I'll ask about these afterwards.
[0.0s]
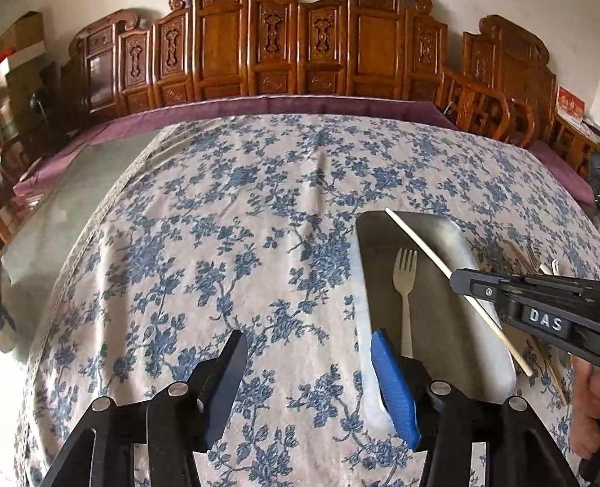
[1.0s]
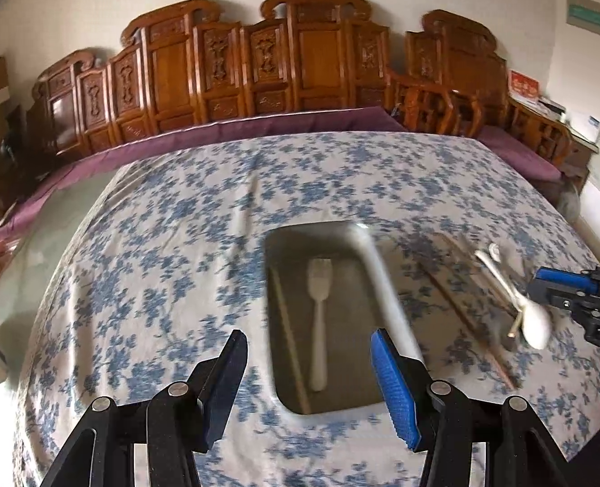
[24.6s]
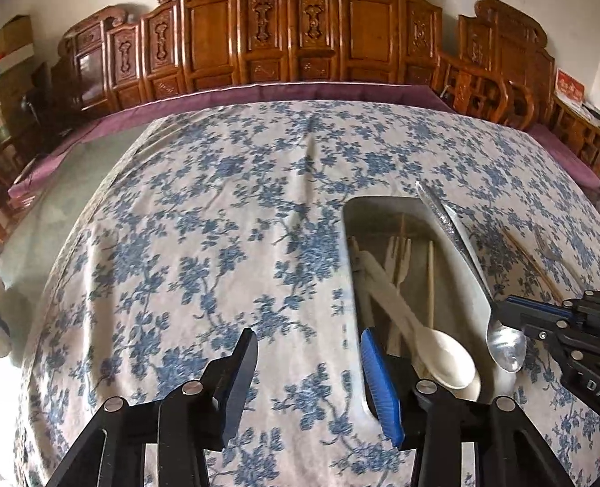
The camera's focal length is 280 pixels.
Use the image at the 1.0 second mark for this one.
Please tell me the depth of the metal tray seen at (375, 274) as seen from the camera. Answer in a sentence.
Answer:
The z-distance from the camera to the metal tray seen at (375, 274) is 12 inches.
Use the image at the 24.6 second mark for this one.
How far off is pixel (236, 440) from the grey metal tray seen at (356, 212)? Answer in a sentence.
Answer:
The grey metal tray seen at (356, 212) and pixel (236, 440) are 9 inches apart.
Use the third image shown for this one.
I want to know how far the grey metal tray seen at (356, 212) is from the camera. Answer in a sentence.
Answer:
Looking through the camera, the grey metal tray seen at (356, 212) is about 11 inches away.
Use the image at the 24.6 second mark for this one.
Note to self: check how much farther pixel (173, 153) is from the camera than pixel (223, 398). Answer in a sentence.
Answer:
The distance from the camera to pixel (173, 153) minus the distance to pixel (223, 398) comes out to 15 inches.
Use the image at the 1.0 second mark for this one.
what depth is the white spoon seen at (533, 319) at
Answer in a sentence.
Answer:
The z-distance from the camera to the white spoon seen at (533, 319) is 9 inches.
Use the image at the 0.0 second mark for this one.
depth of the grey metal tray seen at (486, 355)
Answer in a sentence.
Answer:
From the lens, the grey metal tray seen at (486, 355) is about 8 inches away.
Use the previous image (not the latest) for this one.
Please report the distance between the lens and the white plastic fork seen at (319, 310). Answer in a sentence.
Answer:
The white plastic fork seen at (319, 310) appears at a camera distance of 12 inches.
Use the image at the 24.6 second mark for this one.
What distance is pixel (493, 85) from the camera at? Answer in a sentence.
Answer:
The scene depth at pixel (493, 85) is 25 inches.
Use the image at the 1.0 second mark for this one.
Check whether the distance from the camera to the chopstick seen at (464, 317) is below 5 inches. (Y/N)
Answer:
N
